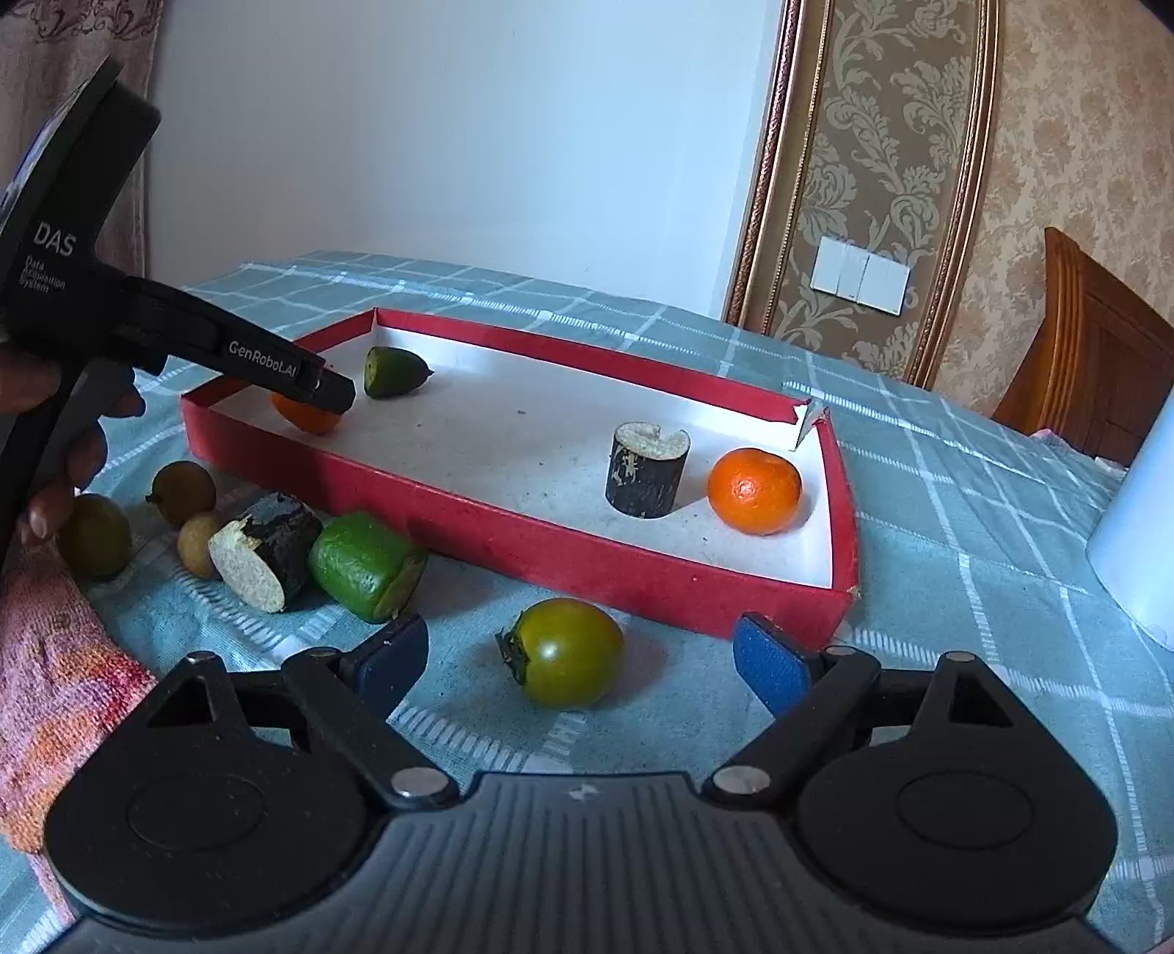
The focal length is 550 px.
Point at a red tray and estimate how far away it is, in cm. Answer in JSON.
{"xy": [585, 555], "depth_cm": 18.5}
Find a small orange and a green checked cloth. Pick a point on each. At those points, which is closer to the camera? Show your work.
Small orange: at (756, 488), depth ≈ 23.9 cm
Green checked cloth: at (976, 518), depth ≈ 31.3 cm
Comparison: 23.9 < 31.3
Closer: small orange
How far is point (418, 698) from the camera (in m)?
0.153
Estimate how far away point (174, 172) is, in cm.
76.7
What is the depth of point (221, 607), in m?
0.162
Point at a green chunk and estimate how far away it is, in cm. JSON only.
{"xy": [365, 564], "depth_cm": 16.1}
